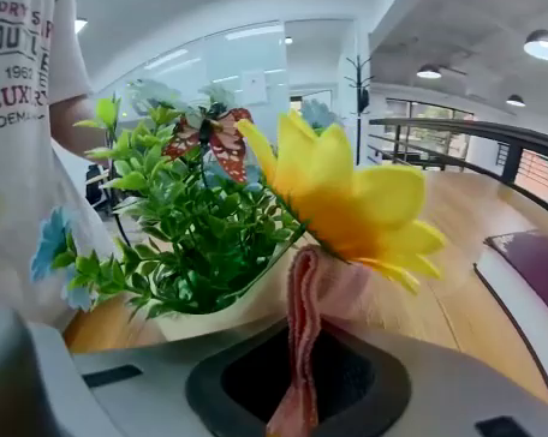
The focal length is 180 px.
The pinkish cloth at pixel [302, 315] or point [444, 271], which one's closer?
the pinkish cloth at pixel [302, 315]
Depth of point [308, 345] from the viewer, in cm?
7.4 centimetres
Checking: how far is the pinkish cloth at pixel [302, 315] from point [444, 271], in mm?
196 millimetres
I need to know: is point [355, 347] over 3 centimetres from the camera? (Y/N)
Y
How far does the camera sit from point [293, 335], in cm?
7.8 centimetres
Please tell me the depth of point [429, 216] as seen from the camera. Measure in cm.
24.7 centimetres
